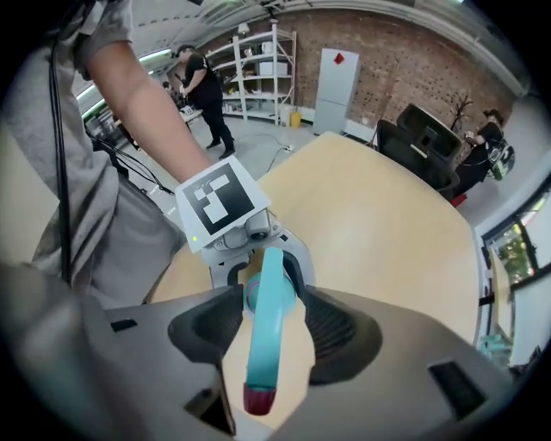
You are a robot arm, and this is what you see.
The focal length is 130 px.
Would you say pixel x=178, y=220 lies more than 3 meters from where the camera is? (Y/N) N
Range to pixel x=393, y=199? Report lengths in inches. Its depth is about 13.9 inches.
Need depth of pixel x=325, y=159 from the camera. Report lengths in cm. Roughly 44.6 centimeters.
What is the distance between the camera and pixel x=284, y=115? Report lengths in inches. 87.1 inches.
